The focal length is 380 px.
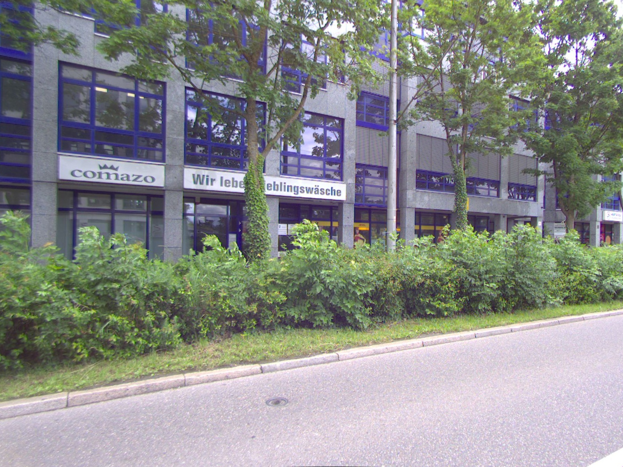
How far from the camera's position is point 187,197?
1727 cm

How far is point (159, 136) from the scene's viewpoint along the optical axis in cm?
1400

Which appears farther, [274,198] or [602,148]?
[602,148]

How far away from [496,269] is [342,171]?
35.3ft

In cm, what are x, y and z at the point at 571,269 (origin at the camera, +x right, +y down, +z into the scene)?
(630, 83, 893)

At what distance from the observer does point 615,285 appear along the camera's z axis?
32.2 feet

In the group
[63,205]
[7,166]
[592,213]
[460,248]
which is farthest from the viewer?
[592,213]

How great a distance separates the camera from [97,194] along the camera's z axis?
15.7 metres

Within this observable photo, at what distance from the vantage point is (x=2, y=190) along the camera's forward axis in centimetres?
1441

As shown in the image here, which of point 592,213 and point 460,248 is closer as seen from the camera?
point 460,248

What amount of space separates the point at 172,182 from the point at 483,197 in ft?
55.8

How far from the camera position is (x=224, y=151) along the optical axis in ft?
49.6

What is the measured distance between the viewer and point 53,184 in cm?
1472

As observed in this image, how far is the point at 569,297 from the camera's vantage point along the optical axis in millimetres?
9128

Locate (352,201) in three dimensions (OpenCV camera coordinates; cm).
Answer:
(199, -149, 1849)

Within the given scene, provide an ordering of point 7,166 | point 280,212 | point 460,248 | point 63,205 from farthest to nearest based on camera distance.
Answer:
point 280,212, point 63,205, point 7,166, point 460,248

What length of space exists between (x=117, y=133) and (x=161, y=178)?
194cm

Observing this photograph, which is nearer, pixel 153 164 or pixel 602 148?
pixel 153 164

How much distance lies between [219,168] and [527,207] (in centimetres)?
1971

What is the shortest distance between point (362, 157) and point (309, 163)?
326 centimetres

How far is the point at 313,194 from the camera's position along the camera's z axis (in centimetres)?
1656

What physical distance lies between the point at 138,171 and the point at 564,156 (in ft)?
57.8

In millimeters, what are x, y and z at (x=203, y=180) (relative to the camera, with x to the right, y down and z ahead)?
(-3973, -1864, 14388)
